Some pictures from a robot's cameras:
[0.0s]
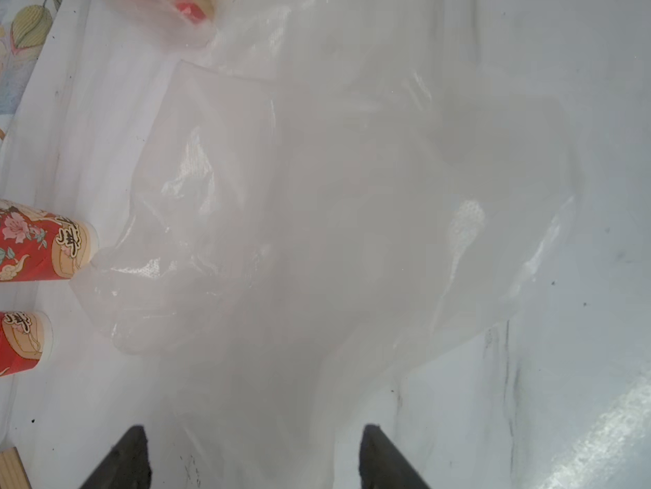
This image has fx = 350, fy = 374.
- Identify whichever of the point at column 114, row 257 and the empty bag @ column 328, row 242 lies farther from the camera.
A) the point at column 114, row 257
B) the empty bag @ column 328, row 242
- A) the point at column 114, row 257
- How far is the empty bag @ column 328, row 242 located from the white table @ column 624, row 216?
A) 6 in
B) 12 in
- A) 6 in
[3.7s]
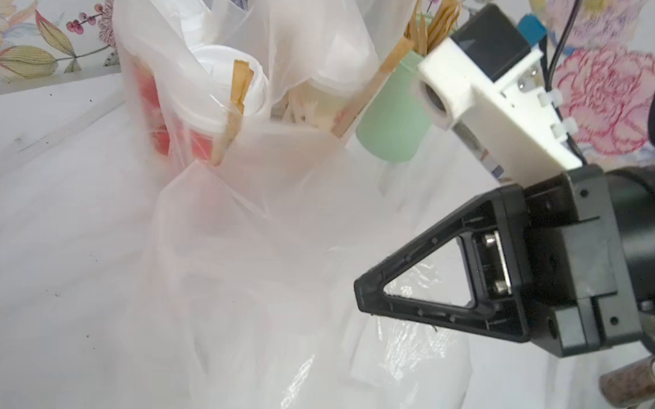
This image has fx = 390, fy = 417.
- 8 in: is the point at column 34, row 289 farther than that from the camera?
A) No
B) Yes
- B) Yes
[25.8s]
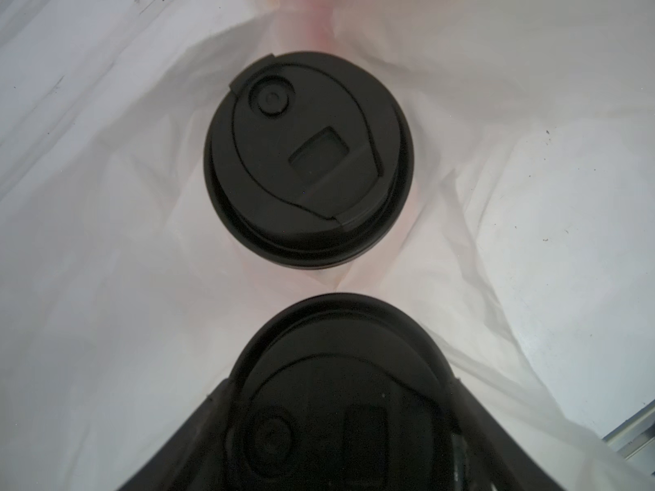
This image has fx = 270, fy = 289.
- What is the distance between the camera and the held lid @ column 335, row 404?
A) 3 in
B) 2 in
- A) 3 in
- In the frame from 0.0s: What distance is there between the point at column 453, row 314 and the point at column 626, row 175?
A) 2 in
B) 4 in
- B) 4 in
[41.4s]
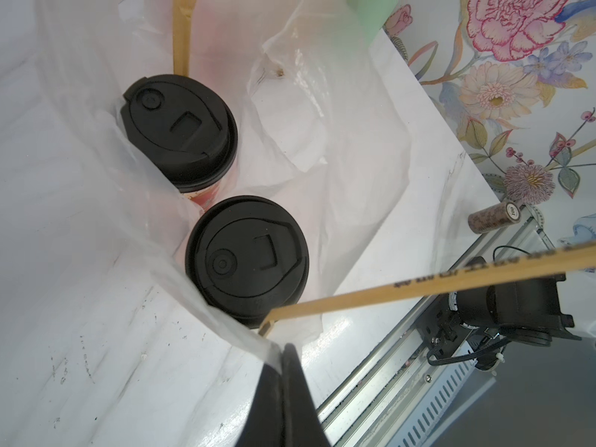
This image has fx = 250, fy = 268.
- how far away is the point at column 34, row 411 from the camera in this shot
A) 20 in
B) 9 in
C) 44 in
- B) 9 in
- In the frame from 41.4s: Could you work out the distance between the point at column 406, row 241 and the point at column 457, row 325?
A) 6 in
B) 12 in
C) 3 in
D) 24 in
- A) 6 in
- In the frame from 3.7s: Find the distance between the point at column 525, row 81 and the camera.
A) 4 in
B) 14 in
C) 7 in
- C) 7 in
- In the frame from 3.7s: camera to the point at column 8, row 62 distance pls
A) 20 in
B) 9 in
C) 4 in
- A) 20 in
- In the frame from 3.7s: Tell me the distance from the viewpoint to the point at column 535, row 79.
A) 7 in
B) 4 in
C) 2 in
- A) 7 in
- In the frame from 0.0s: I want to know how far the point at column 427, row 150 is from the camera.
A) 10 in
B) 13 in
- A) 10 in
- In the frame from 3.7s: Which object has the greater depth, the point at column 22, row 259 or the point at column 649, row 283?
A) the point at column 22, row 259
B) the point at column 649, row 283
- A) the point at column 22, row 259
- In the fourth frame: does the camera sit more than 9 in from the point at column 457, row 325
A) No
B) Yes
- B) Yes
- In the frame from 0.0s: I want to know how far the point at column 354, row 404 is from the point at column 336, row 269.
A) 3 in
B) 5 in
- A) 3 in
